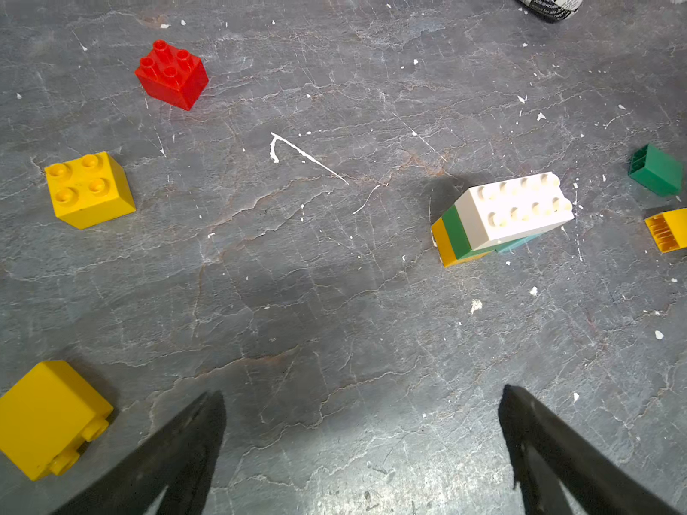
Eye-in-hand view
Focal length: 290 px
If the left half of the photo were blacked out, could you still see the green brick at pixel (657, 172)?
Yes

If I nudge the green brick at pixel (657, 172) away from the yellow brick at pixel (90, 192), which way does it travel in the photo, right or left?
Right

